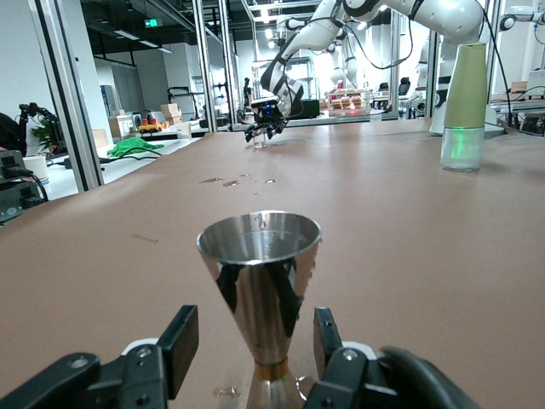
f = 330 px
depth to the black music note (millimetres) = not in view
farther from lens, point (300, 151) or the jigger = point (300, 151)
